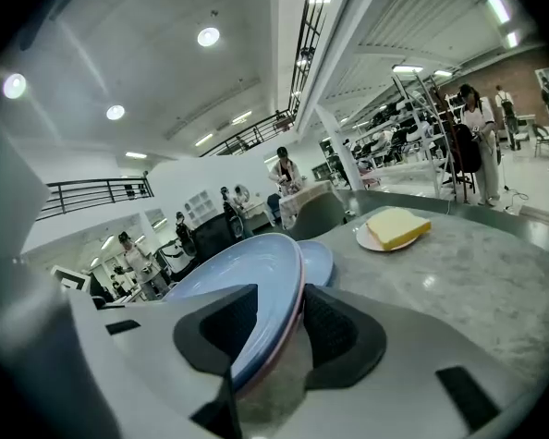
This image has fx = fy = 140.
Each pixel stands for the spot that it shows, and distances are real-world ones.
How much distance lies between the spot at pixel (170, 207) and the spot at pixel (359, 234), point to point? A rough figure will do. 4.9 m
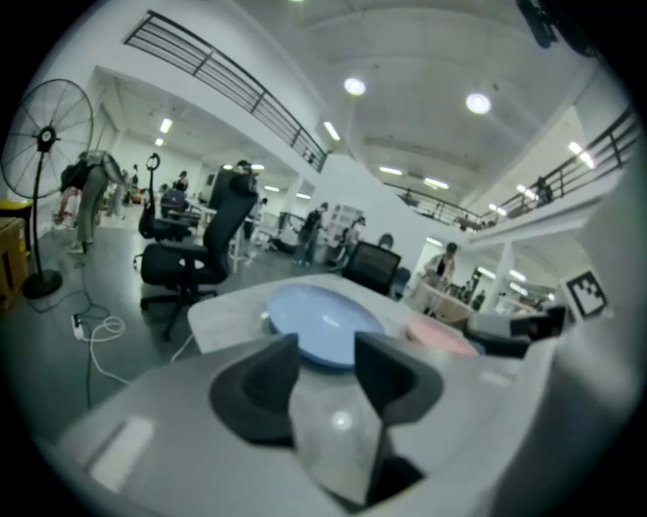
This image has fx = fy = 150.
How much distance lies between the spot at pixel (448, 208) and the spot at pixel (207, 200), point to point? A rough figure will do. 6.7 m
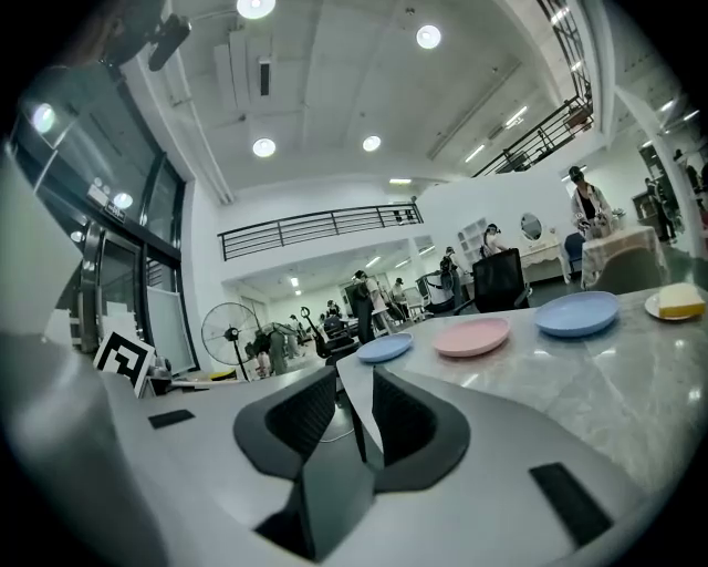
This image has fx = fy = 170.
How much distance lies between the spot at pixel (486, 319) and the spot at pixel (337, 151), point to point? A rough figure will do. 6.0 m
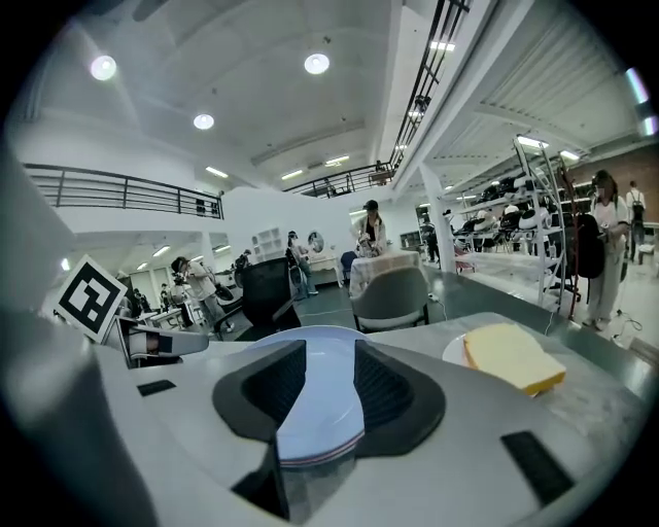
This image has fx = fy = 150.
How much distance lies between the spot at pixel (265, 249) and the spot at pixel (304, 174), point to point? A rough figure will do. 5.5 m
